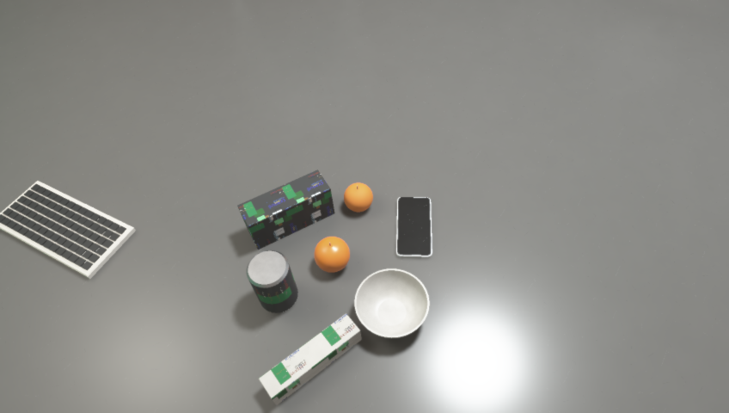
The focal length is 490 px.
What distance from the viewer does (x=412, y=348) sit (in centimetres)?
86.1

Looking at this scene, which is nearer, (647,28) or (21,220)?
(21,220)

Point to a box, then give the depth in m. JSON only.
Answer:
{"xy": [287, 209], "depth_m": 0.953}

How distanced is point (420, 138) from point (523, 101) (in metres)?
0.29

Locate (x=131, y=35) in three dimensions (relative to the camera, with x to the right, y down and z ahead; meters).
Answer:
(-0.702, -0.515, 1.479)

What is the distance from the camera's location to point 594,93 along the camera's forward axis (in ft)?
4.02

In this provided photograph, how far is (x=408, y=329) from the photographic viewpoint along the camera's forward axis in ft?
2.82

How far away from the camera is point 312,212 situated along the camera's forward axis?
1001 millimetres

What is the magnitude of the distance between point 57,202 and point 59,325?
303 mm

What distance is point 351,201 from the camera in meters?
1.01

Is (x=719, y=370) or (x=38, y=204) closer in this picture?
(x=719, y=370)

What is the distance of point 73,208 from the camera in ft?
3.50

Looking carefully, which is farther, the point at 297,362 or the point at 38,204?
the point at 38,204

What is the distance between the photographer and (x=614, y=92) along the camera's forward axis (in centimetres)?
122.2

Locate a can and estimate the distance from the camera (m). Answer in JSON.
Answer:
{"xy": [272, 280], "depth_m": 0.830}

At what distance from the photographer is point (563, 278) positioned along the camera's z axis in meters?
0.93

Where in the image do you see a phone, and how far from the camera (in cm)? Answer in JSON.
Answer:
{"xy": [413, 227], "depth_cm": 100.2}

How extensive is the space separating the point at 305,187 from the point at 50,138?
725 mm

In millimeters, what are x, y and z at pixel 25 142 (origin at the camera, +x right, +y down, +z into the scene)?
(-848, -160, 1224)

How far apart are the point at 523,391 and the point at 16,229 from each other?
3.480ft
